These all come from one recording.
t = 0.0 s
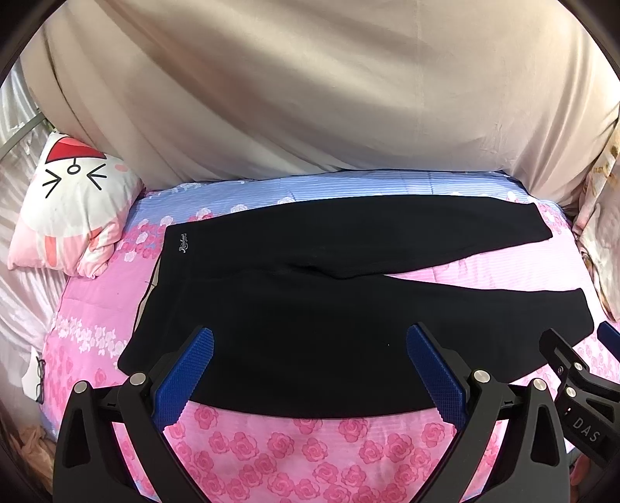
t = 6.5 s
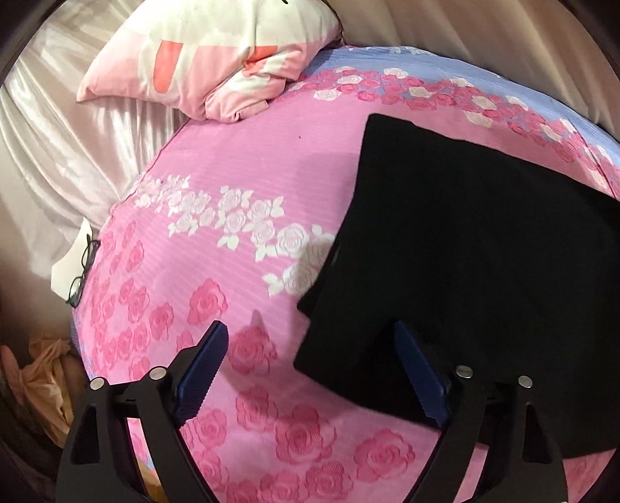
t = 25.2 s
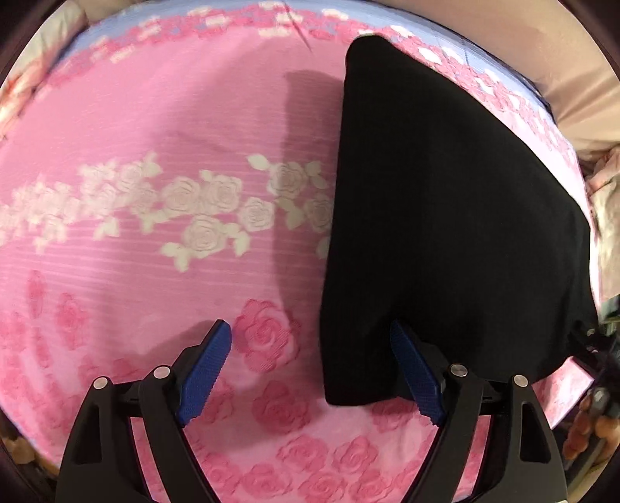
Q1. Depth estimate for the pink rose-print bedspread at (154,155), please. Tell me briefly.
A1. 12.2 centimeters, roughly.

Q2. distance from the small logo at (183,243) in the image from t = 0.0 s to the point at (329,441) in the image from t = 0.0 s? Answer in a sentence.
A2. It comes to 44.1 centimeters.

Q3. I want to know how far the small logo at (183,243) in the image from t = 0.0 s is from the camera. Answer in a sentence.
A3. Its depth is about 44.5 centimeters.

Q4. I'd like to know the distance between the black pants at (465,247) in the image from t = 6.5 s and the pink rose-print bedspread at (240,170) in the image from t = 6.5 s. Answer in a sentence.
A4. It's about 21.7 centimeters.

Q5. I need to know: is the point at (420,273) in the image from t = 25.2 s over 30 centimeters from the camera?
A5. No.

